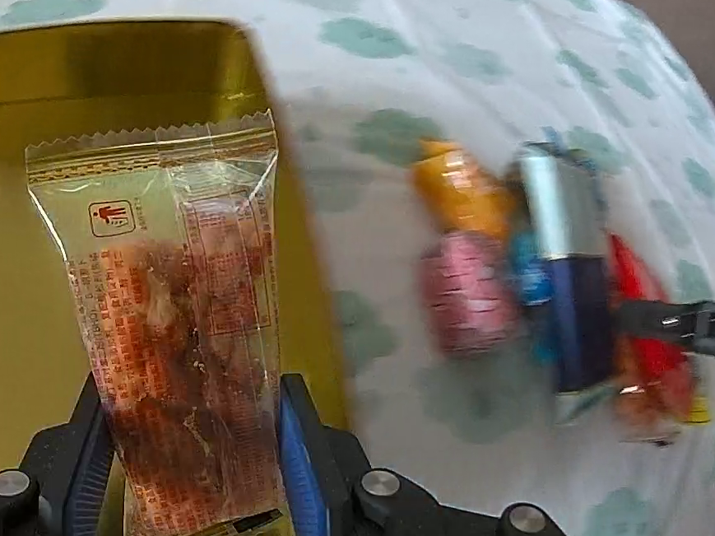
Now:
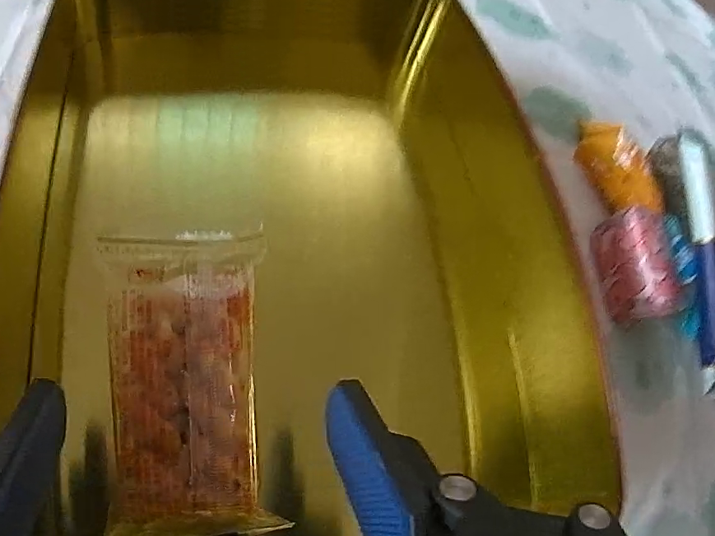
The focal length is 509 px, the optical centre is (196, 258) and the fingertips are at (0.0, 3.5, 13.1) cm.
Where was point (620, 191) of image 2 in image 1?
[456, 213]
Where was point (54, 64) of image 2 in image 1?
out of view
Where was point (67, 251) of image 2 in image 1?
out of view
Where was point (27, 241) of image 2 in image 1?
out of view
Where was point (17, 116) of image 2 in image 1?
out of view
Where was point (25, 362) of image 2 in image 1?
out of view
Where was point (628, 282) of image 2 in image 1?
[452, 312]
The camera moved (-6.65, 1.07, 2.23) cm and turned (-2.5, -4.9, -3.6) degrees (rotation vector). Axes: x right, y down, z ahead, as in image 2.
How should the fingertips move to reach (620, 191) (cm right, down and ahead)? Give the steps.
In image 1: (456, 213)
Lens distortion: too large to triangulate
Estimated depth ≈ 18.5 cm
Right of the camera ≈ 21.0 cm
Down from the camera ≈ -3.3 cm
From the fingertips = (right, down, depth) - fingertips = (21.0, -3.3, 18.5) - (0.0, 3.5, 13.1) = (21.0, -6.8, 5.4) cm
Between the fingers? no
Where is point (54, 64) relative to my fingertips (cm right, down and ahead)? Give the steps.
In image 1: out of view, so can't triangulate
Estimated depth ≈ 17.6 cm
Right of the camera ≈ -5.3 cm
Down from the camera ≈ -7.3 cm
From the fingertips = (right, down, depth) - fingertips = (-5.3, -7.3, 17.6) - (0.0, 3.5, 13.1) = (-5.3, -10.8, 4.5) cm
Between the fingers? no
